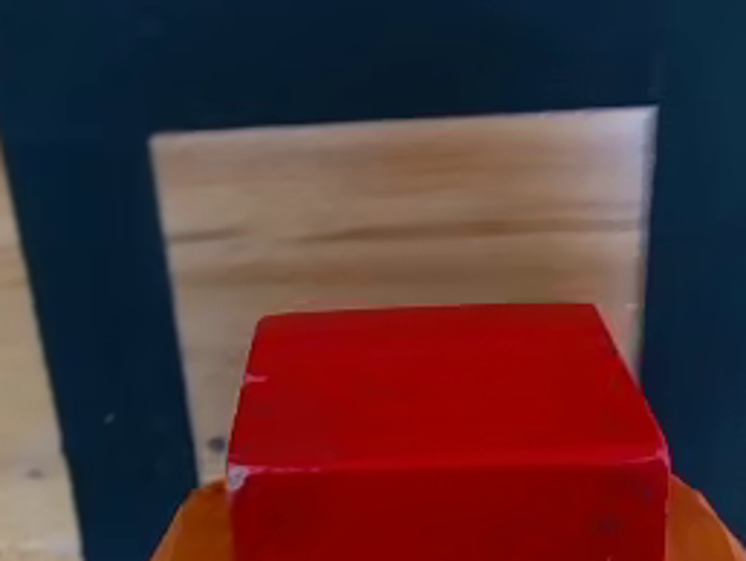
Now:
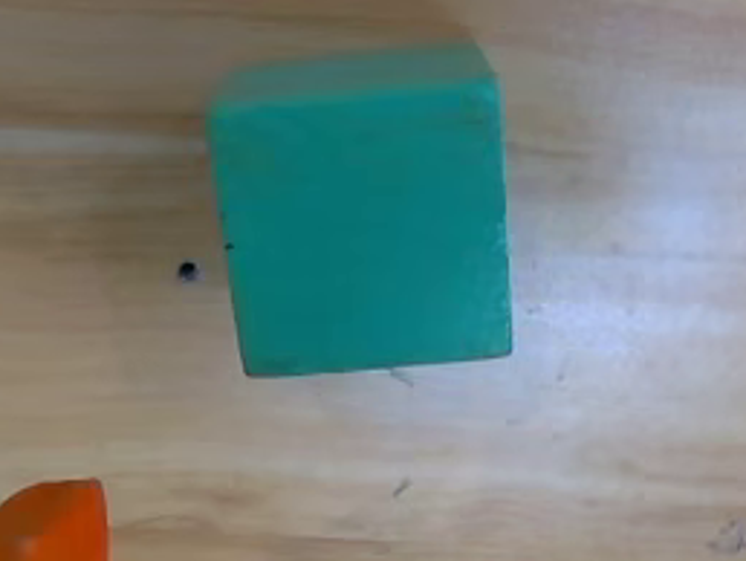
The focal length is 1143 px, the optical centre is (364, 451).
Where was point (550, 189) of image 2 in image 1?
out of view
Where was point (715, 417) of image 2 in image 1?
out of view
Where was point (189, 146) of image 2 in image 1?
out of view
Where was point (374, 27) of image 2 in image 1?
out of view
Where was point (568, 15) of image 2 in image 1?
out of view
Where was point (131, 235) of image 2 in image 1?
out of view
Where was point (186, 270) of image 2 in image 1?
out of view
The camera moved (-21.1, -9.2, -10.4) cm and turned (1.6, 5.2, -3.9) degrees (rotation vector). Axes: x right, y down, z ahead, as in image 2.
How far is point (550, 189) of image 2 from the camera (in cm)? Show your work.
In image 1: out of view, so can't triangulate
Depth: about 19.8 cm
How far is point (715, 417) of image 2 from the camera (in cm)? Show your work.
In image 1: out of view, so can't triangulate
Depth: about 21.7 cm
